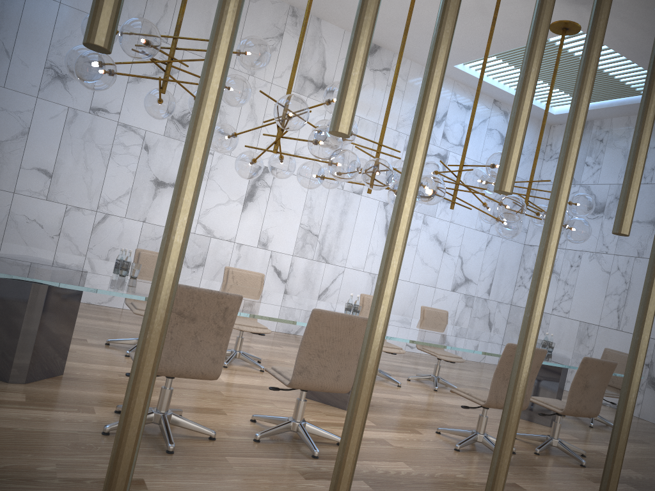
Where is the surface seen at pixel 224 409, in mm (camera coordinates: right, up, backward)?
(-810, -1286, -4446)

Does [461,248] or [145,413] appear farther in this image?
[461,248]

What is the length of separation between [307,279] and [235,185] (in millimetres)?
1942

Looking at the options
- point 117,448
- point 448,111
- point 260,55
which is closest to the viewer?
point 117,448

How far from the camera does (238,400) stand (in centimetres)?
478

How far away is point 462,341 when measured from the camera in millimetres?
5575

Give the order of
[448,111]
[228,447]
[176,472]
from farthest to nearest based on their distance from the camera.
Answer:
[448,111] > [228,447] > [176,472]

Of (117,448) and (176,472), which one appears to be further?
(176,472)

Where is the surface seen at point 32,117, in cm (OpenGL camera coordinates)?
(-376, 163, -723)

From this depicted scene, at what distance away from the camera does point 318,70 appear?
9.02 metres

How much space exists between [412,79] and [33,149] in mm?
6095

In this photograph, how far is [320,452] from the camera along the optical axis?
3962 millimetres

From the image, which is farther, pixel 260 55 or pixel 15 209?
pixel 15 209

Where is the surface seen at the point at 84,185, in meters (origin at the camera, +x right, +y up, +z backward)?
(-3.25, 0.80, -7.57)

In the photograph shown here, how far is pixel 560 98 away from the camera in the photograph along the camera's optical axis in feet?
33.7

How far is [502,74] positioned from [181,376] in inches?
343

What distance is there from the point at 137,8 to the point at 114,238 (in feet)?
10.3

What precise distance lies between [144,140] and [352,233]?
364cm

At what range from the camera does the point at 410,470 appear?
4.04m

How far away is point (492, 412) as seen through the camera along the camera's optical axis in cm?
670

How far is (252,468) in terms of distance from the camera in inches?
134

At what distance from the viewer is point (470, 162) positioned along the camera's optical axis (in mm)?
10650

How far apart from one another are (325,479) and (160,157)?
18.8 feet
